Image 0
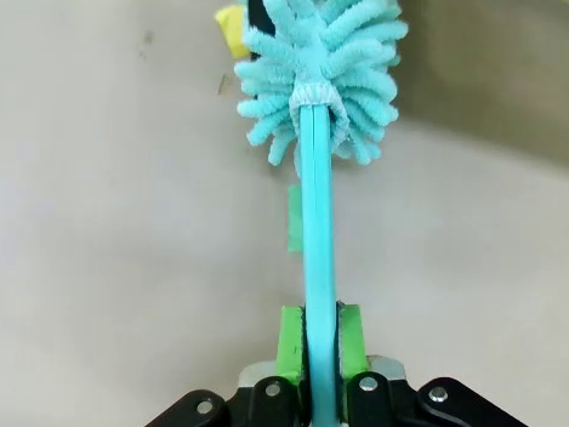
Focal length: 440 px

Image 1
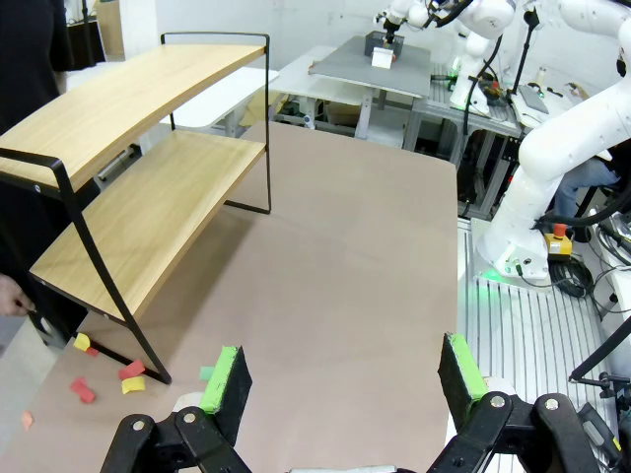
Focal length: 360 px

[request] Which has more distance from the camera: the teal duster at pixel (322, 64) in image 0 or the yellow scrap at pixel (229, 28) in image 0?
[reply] Between the yellow scrap at pixel (229, 28) in image 0 and the teal duster at pixel (322, 64) in image 0, the object deeper in the scene is the yellow scrap.
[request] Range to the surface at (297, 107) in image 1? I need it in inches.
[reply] Relative to the camera, the surface at (297, 107) in image 1 sits at a depth of 114.7 inches.
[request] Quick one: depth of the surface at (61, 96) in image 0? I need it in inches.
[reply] The surface at (61, 96) in image 0 lies at roughly 9.6 inches from the camera.
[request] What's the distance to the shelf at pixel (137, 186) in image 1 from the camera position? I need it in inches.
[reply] Along the camera's viewing axis, the shelf at pixel (137, 186) in image 1 is 20.1 inches out.
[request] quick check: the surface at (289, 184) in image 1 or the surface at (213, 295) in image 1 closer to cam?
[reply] Of the two, the surface at (289, 184) in image 1 and the surface at (213, 295) in image 1, the one nearest the camera is the surface at (213, 295) in image 1.
